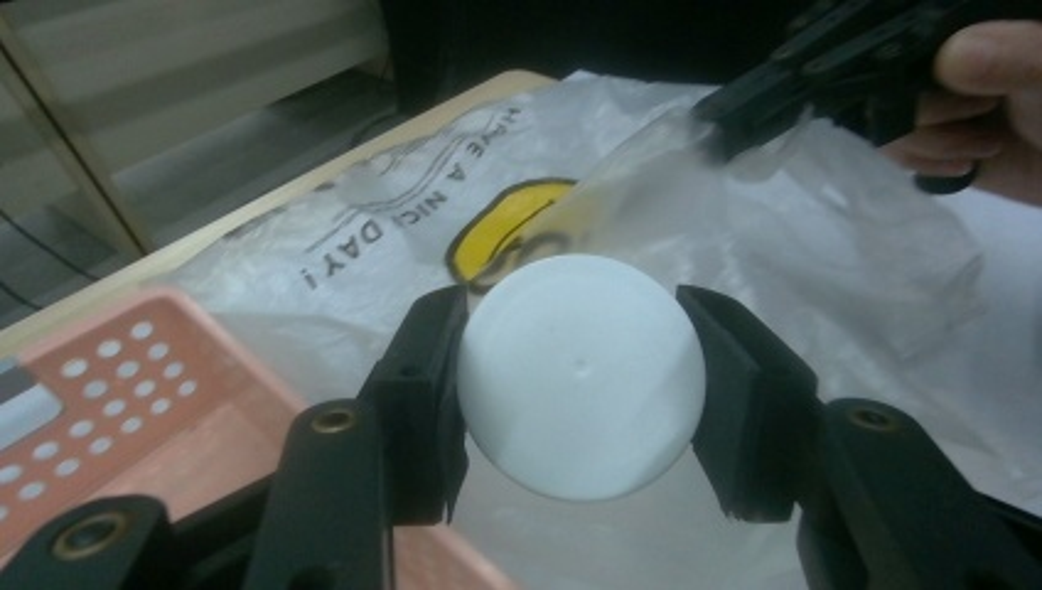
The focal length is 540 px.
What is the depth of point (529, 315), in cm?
7.7
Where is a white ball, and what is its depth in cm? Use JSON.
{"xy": [581, 367], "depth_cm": 7.4}
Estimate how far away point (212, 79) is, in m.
1.38
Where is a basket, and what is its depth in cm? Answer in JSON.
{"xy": [170, 411], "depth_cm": 28.8}
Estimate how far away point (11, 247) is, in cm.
136.1
